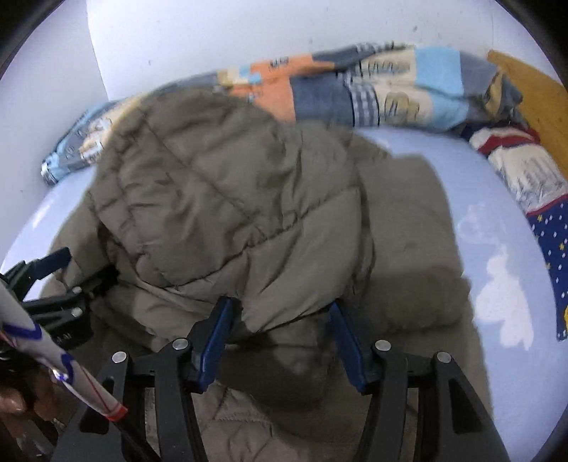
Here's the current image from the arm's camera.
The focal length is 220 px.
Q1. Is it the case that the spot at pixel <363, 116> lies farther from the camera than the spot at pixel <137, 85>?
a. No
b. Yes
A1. a

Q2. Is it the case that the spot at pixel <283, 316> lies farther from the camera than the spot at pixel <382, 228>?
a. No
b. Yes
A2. a

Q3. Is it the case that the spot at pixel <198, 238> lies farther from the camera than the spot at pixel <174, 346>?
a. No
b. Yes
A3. b

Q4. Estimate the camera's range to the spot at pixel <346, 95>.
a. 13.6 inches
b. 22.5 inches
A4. a

